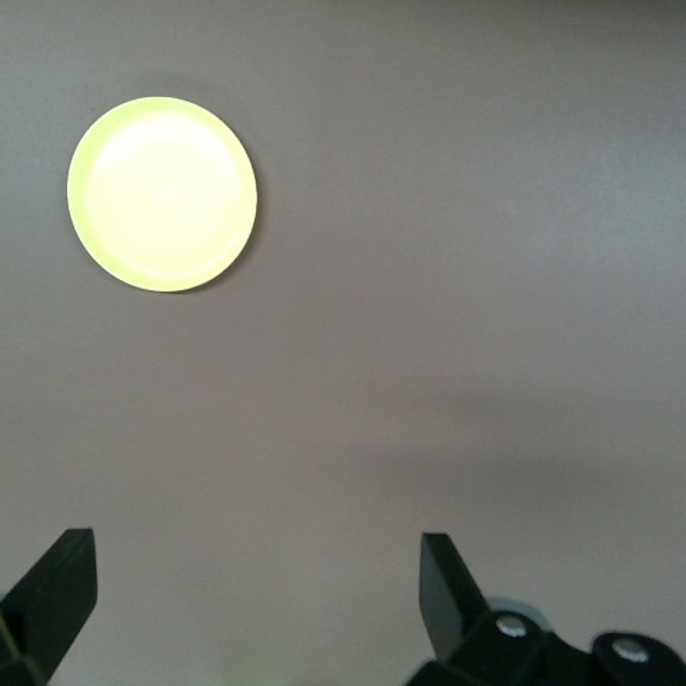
What distance separates the yellow plate from the camera? About 552 millimeters.
How much is the width of the yellow plate? About 186 millimeters.
